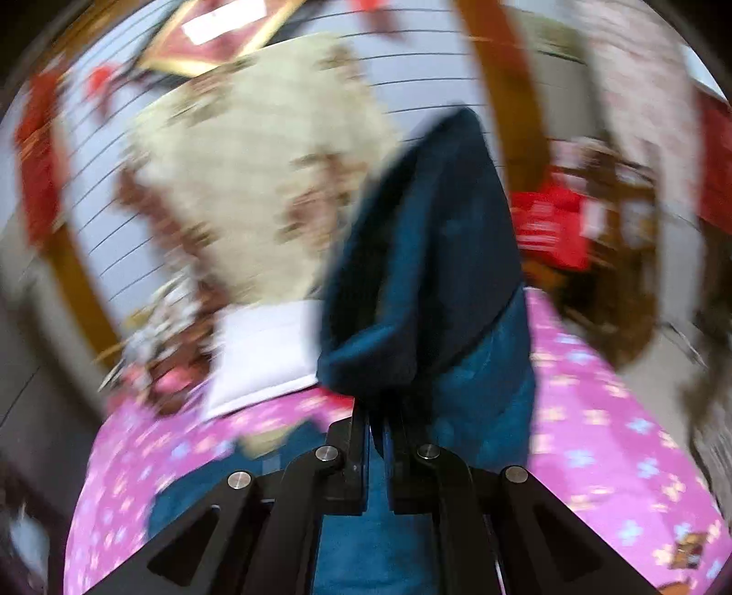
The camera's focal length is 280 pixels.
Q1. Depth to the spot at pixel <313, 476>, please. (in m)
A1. 0.064 metres.

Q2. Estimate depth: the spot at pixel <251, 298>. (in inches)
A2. Somewhere near 35.4 inches.

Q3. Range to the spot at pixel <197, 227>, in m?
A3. Looks like 0.707 metres.

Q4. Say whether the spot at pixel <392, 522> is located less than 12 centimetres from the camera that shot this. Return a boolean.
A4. False

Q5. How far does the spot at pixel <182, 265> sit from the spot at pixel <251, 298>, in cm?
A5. I get 27.1 centimetres.

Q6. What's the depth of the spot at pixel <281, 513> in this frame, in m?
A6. About 0.050 metres.

